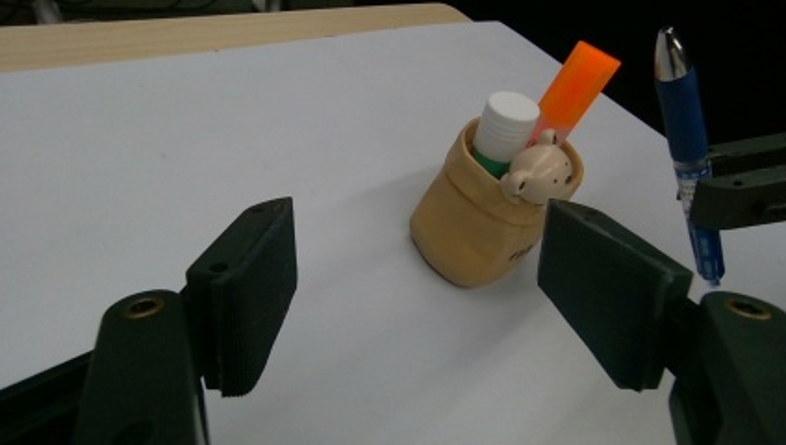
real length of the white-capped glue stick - 3.7 cm
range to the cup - 21.2 cm
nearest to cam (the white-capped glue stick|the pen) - the pen
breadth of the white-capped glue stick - 2.3 cm
